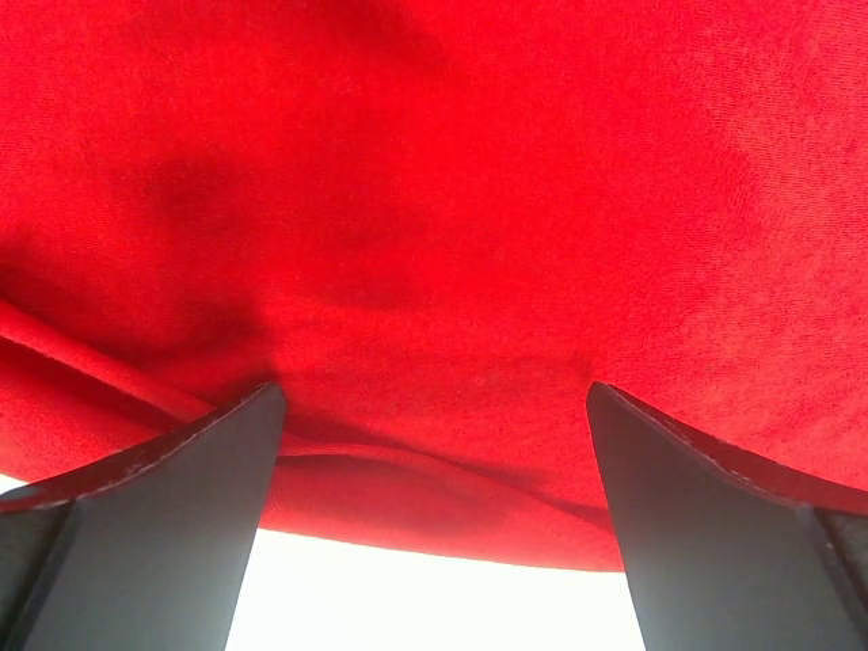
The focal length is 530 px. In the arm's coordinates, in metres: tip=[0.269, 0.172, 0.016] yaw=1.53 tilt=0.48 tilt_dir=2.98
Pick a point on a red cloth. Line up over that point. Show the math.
Red cloth: at (431, 213)
Going straight down, the gripper lands at: (429, 386)
Offset right in the picture ~ 0.001 m
Offset up in the picture ~ 0.049 m
Picture right, in the arm's axes = (cos(yaw), sin(yaw)) = (cos(1.53), sin(1.53)) = (0.041, 0.999)
Picture up, in the arm's axes = (-sin(yaw), cos(yaw)) = (-0.999, 0.041)
Move = offset right * picture right + offset up * picture up = 0.001 * (0.041, 0.999) + 0.049 * (-0.999, 0.041) = (-0.049, 0.003) m
New position = tip + move = (0.269, 0.172) + (-0.049, 0.003) = (0.220, 0.175) m
Distance to move = sqrt((-0.049)**2 + 0.003**2) = 0.049 m
Lined up to begin with (within 0.02 m)? 0.049 >= 0.02, so no
